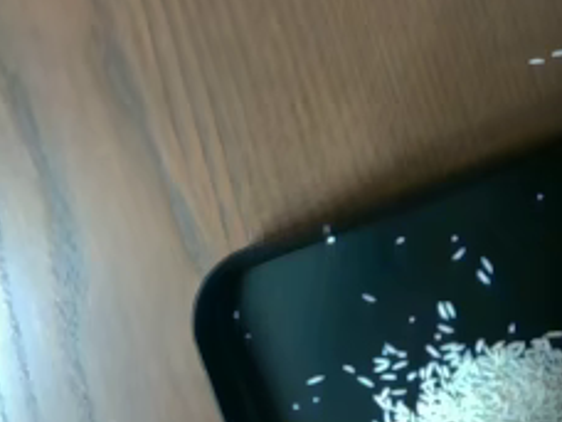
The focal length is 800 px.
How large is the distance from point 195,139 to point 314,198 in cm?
5.2

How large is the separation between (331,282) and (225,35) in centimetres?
10.6

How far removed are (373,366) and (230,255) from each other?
0.230 ft

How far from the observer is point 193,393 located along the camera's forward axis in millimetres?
313

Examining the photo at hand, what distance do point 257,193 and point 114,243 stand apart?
0.193 ft

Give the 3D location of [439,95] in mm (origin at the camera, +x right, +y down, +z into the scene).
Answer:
(65, -48, 327)

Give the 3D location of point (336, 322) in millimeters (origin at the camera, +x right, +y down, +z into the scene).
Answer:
(21, 43, 315)

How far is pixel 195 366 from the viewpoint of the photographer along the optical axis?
313 mm

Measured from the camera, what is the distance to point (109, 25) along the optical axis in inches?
12.25

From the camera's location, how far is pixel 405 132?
1.065 ft

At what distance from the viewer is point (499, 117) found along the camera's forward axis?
0.329 metres

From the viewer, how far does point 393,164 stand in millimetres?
323

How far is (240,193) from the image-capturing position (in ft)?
1.037

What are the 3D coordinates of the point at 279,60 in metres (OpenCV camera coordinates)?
(-0.001, -0.061, 0.319)

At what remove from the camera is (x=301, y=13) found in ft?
1.051

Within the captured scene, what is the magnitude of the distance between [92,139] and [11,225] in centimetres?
4.5

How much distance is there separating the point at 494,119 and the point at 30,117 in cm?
18.6

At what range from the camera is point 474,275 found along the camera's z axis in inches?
12.63
